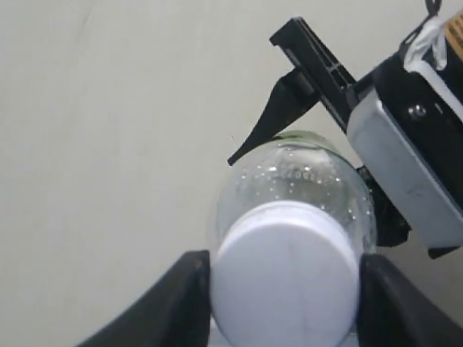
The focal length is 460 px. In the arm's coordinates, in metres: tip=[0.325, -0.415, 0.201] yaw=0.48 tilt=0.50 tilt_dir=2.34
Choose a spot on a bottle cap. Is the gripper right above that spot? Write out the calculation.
Bottle cap: pixel (285, 293)
Going straight down, the gripper lands at: (332, 243)
Error right in the picture: about 0.002 m
Error up in the picture: about 0.001 m
Picture right, in the arm's axes = (cos(yaw), sin(yaw)) = (cos(0.48), sin(0.48)) = (0.887, 0.462)
Picture up, in the arm's axes = (-sin(yaw), cos(yaw)) = (-0.462, 0.887)
Move = error right * picture right + error up * picture up = 0.002 * (0.887, 0.462) + 0.001 * (-0.462, 0.887) = (0.001, 0.002) m
Goal = tip + move = (0.325, -0.415) + (0.001, 0.002) = (0.326, -0.413) m
Length of the move = sqrt(0.001^2 + 0.002^2) = 0.002 m
Lined up (within 0.02 m)? 0.002 < 0.02, so yes
